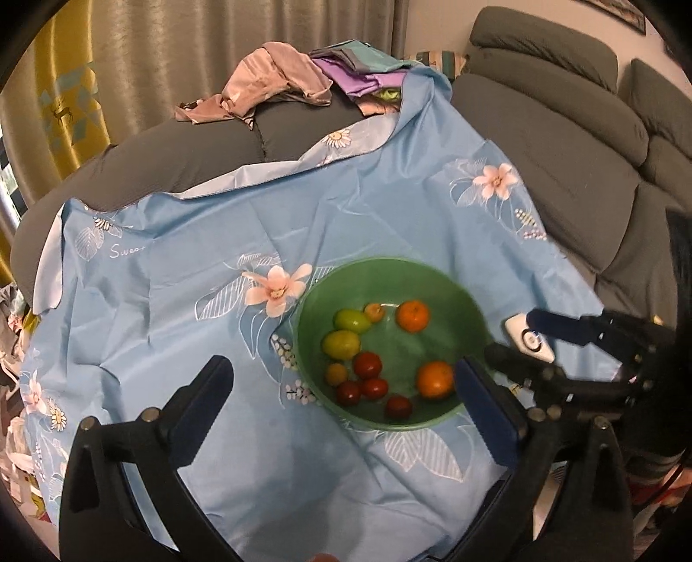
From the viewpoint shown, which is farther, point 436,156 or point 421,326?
point 436,156

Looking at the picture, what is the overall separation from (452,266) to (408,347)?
177mm

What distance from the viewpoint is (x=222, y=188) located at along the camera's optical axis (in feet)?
1.63

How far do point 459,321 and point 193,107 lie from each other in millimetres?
742

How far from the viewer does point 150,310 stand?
336 millimetres

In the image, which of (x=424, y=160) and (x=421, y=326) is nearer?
(x=421, y=326)

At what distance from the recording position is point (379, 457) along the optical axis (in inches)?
9.36

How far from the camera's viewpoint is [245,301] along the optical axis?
0.34 metres

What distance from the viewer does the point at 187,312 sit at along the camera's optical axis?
1.052ft

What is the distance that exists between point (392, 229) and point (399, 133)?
11.90 inches

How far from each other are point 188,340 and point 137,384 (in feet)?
0.37

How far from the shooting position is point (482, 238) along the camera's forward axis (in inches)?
19.26

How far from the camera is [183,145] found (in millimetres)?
442

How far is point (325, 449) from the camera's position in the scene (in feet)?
0.75

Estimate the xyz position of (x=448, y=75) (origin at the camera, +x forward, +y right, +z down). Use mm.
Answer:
(714, 380, -782)

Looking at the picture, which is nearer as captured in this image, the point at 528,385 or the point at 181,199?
the point at 528,385

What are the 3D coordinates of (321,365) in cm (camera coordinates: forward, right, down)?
(29.7, -2.9, 9.6)

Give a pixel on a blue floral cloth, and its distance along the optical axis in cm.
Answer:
(389, 207), 53.3 cm
